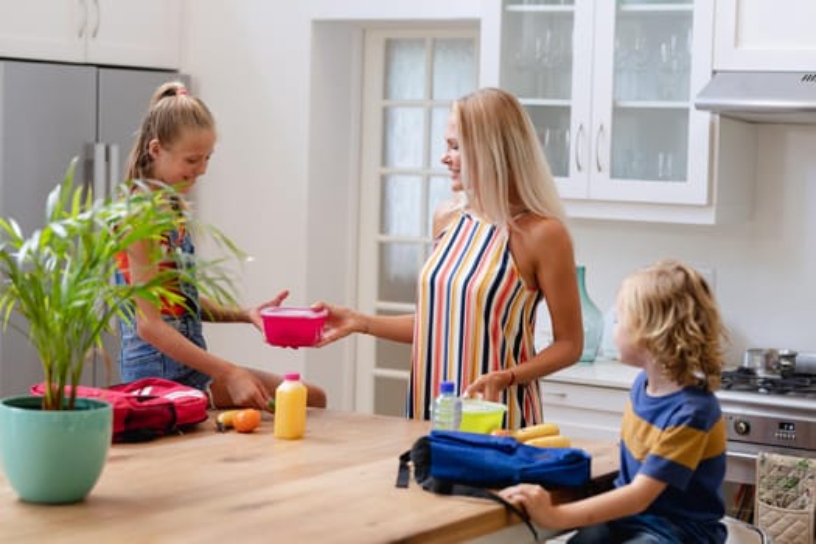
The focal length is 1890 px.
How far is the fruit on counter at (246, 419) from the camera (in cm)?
397.9
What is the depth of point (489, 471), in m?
3.450
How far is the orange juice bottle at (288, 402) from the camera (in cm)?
392.4
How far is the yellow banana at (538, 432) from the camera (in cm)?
379.8
